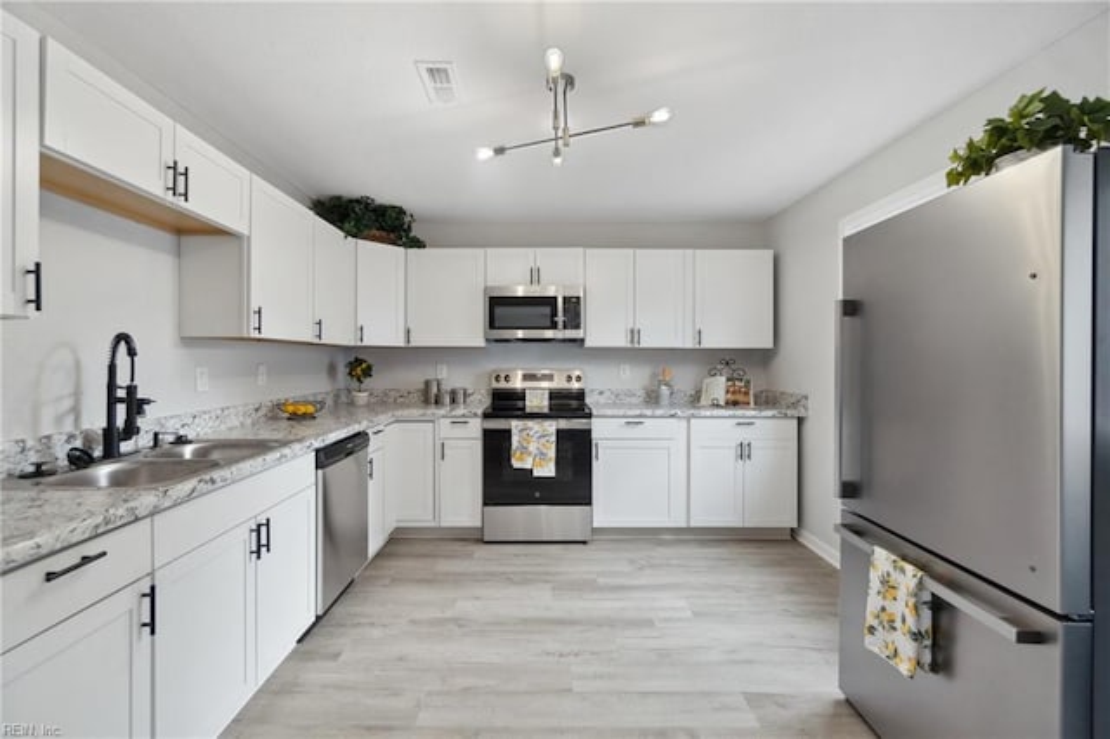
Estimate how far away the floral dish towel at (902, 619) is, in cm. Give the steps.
Opposite edges: (898, 556), (898, 672)
Physical size ≈ 34.0 cm
Apparent size = 672 - 556 = 116 px
Focal length ≈ 500 px
Depth = focal length · physical size / apparent size = 500 · 34.0 / 116 = 146.6 cm
